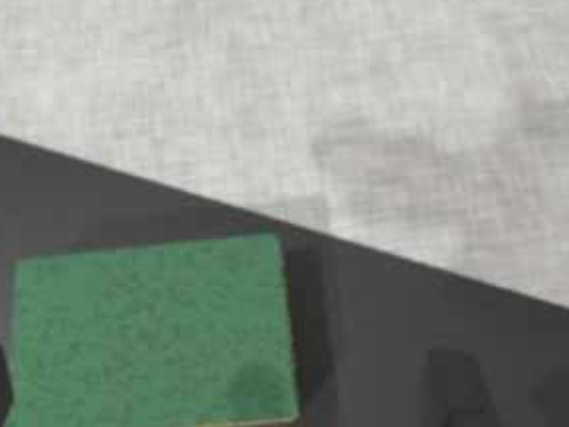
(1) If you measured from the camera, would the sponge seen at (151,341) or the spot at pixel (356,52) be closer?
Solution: The sponge seen at (151,341) is in front.
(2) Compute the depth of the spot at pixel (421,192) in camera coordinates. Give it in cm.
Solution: Roughly 29.9 centimetres.
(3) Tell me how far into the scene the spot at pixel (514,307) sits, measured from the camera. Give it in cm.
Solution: I'd estimate 28.0 centimetres.
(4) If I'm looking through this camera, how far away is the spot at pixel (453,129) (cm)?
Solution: Around 31.0 centimetres.
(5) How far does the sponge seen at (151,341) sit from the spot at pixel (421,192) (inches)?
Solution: Around 5.5 inches.
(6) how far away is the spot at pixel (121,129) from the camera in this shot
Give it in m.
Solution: 0.315 metres, roughly.
